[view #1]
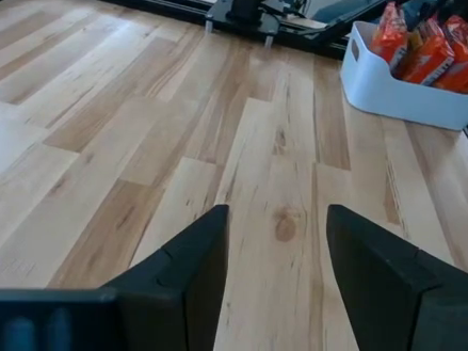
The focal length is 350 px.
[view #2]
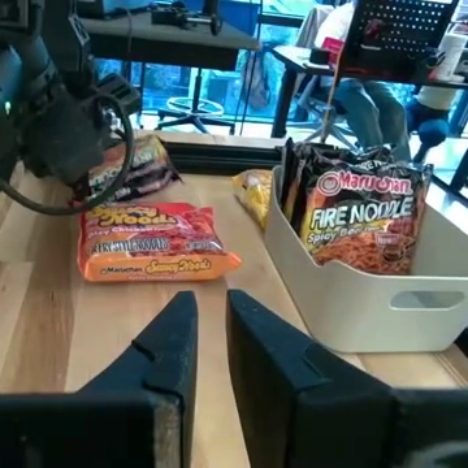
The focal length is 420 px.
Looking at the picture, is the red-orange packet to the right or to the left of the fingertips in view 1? right
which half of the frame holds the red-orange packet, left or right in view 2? left
